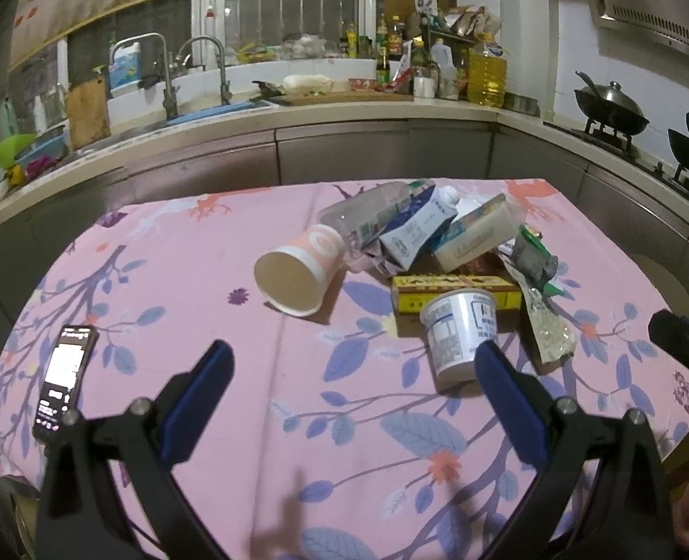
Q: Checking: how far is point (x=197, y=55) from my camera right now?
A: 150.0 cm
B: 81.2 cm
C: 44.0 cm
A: B: 81.2 cm
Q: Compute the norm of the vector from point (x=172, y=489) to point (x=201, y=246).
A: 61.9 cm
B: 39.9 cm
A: B: 39.9 cm
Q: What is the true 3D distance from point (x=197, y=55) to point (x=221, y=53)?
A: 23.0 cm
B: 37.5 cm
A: A: 23.0 cm
